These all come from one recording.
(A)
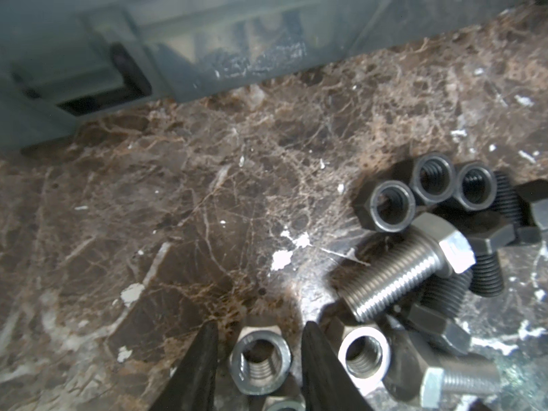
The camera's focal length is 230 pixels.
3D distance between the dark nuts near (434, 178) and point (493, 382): 3.3 inches
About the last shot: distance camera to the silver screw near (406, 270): 3.7 inches
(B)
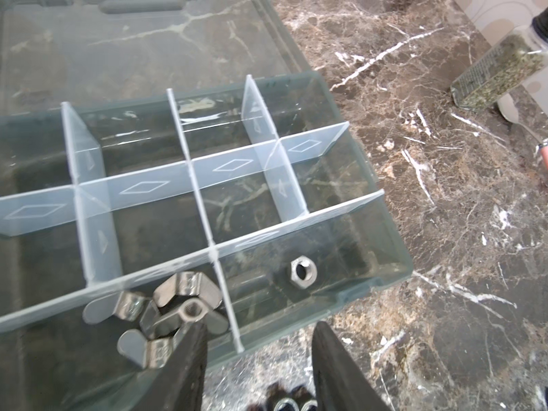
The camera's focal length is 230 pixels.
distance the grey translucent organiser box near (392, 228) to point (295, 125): 5.7 inches
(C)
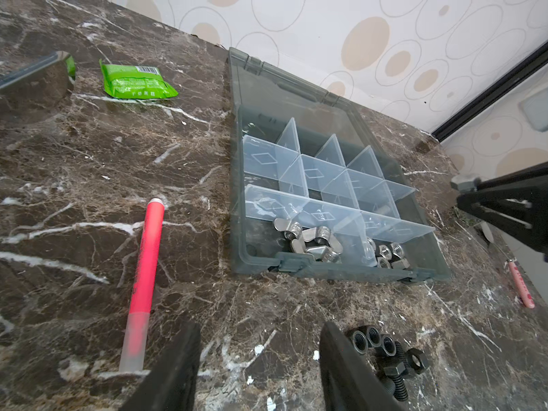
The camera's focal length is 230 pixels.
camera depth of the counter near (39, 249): 6.7 inches
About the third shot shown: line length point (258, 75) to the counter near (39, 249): 16.4 inches
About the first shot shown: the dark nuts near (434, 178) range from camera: 4.3 inches
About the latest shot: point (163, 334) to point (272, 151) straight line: 8.0 inches
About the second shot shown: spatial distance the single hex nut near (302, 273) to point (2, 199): 8.6 inches
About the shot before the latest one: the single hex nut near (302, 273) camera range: 8.5 inches
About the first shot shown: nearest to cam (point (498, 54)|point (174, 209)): point (174, 209)
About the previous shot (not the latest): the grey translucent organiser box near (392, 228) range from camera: 7.9 inches
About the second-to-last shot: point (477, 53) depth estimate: 15.8 inches
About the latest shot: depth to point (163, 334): 7.2 inches
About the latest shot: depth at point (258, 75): 17.7 inches
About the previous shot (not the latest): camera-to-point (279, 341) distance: 7.8 inches
